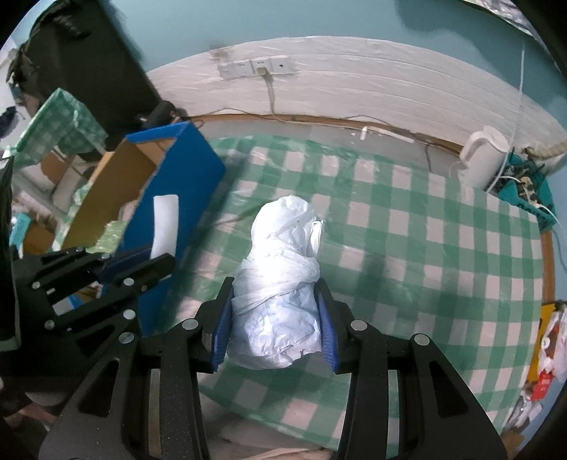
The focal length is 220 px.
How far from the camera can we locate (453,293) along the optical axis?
0.211 m

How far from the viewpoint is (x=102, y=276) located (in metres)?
0.113

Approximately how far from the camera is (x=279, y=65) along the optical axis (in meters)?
0.677

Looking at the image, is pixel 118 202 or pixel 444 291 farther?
pixel 118 202

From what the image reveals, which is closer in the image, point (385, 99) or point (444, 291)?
point (444, 291)

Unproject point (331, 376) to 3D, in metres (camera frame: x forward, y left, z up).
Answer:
(0.204, -0.065, -0.169)

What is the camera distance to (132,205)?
0.366m

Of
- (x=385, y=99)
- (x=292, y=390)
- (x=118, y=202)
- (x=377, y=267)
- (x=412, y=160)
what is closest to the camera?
(x=292, y=390)

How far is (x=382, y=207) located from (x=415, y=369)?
0.266 m

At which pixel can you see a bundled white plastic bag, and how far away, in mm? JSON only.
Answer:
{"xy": [280, 283], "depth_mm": 90}

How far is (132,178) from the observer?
390 mm

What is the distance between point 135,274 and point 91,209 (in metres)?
0.336

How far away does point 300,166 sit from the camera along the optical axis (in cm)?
32.9

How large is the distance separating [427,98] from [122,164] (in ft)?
3.130

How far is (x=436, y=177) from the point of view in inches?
10.18

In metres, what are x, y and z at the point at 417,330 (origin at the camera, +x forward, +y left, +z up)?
(0.207, -0.178, -0.126)

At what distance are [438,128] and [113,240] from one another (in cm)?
106.5

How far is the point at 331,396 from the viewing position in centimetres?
18.9
